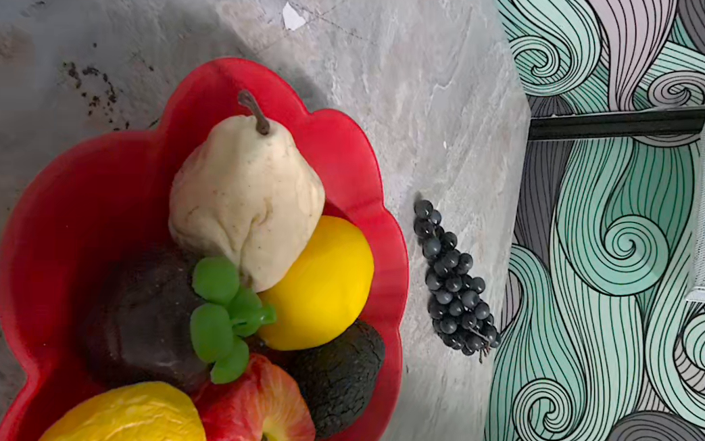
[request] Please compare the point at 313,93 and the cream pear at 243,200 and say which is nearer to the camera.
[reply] The cream pear at 243,200, it seems.
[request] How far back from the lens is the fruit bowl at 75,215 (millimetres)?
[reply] About 181 mm from the camera.
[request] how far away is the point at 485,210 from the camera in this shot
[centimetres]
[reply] Maybe 63.6 cm.
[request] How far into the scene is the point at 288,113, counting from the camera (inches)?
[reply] The depth is 9.8 in.
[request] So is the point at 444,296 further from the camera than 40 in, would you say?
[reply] No
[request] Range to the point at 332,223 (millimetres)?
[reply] Estimated at 279 mm.
